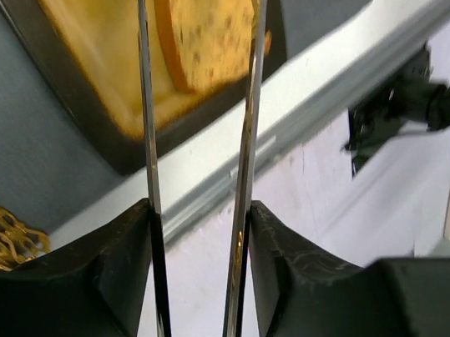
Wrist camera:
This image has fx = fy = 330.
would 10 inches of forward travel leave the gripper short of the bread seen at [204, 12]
nope
